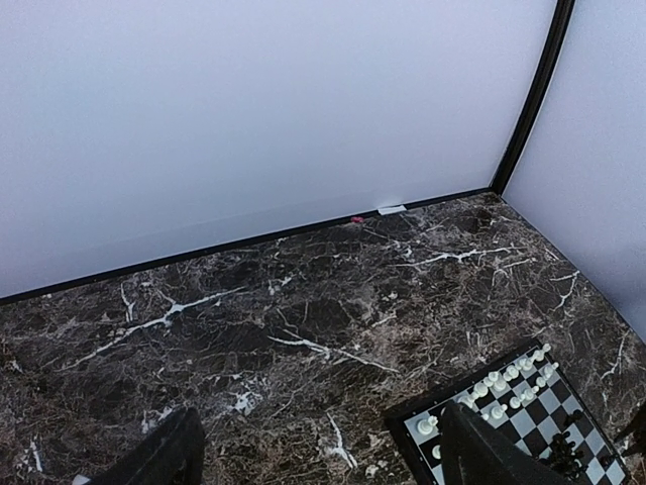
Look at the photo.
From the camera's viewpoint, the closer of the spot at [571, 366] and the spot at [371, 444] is the spot at [371, 444].
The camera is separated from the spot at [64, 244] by 17 in.
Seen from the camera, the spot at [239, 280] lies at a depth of 19 in.
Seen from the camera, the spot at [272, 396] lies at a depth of 15 in.
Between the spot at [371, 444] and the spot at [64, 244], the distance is 20 in.
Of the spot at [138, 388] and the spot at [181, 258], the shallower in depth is the spot at [138, 388].
